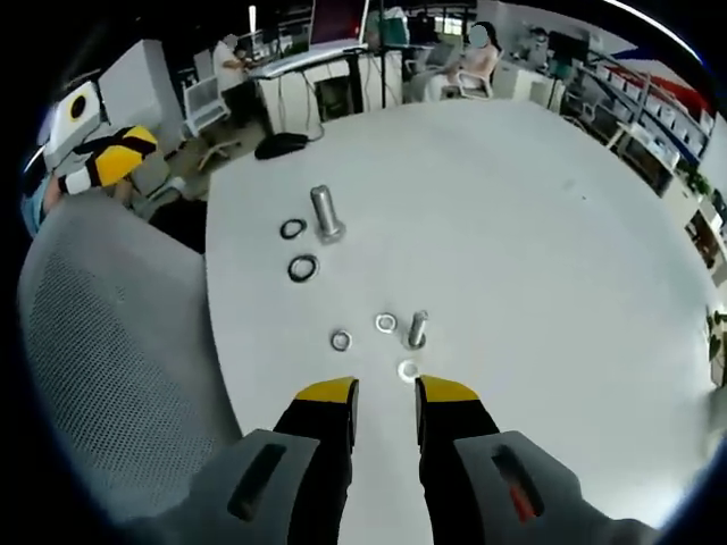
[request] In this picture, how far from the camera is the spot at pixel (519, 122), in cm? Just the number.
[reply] 50.2
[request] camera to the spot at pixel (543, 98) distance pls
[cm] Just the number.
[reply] 221.2
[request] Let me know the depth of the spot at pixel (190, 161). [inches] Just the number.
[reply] 92.0
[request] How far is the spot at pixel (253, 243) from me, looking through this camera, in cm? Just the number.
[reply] 27.5
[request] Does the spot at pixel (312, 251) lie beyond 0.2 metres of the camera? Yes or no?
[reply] yes
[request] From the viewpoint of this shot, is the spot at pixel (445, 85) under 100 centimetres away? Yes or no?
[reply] no
